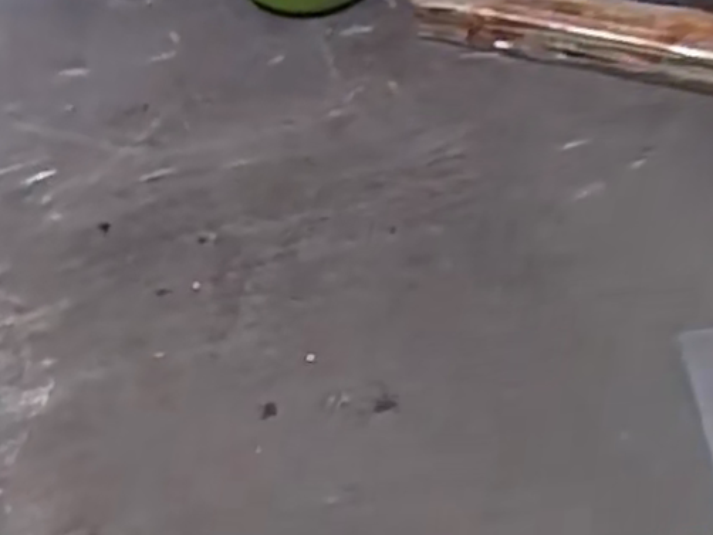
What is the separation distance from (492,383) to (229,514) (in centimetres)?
13.9

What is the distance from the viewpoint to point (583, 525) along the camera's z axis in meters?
0.445

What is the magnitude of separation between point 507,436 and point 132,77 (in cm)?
34.9

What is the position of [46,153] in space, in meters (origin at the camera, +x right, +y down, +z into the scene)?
(-0.186, -0.068, 0.620)

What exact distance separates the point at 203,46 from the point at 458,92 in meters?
0.172

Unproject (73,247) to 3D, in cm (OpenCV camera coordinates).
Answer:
(-15.6, -1.1, 56.8)

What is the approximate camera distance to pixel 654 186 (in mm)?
575

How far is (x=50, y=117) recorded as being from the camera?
639mm

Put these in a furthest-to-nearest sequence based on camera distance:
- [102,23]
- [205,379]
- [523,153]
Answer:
[102,23] → [523,153] → [205,379]

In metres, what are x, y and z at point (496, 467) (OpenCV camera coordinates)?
(0.064, 0.092, 0.464)

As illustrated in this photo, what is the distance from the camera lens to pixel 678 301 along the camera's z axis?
1.692 feet

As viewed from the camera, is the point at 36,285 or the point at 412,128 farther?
the point at 412,128

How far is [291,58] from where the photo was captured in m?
0.668

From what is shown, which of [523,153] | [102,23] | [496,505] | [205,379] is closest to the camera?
[496,505]

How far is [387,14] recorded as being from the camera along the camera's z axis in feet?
2.244

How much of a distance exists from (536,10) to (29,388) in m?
0.374

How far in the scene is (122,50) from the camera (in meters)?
0.692

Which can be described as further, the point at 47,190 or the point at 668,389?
the point at 47,190

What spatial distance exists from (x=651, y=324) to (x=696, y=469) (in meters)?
0.082

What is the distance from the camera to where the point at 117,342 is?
523mm

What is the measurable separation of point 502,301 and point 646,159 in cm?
13.9

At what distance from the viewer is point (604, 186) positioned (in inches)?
22.62

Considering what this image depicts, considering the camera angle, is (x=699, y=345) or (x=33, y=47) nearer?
(x=699, y=345)
